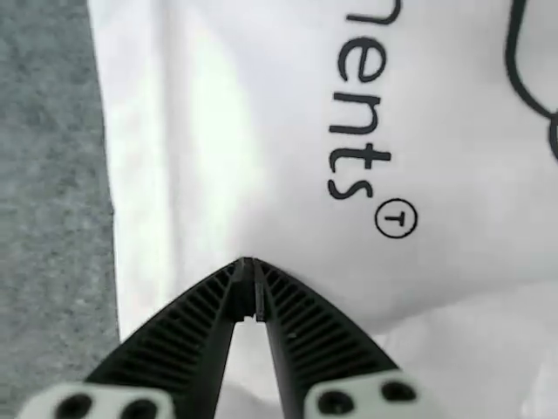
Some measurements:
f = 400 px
Find the depth of the spot at pixel (284, 146). No need to be exact. Reply in plain English. Answer: 121 mm.
i need the depth for the spot at pixel (108, 342)
No need to be exact. Reply in plain English. Answer: Roughly 137 mm from the viewpoint.
depth of the spot at pixel (476, 154)
No need to be exact. Reply in plain English. Answer: Around 121 mm.
What's the camera depth reading for the spot at pixel (190, 210)? No need to be exact. Reply in plain English. Answer: Depth: 125 mm.
Give the depth of the spot at pixel (381, 240) relative to the camera. No need to be exact. Reply in plain English. Answer: That's 129 mm.
Where along the depth axis is the spot at pixel (238, 403), counting from the camera? No need to be exact. Reply in plain English. Answer: It's 139 mm away.
Please report the distance between the lens and the spot at pixel (144, 267). No need to be exact. Reply in plain English. Answer: Approximately 127 mm.
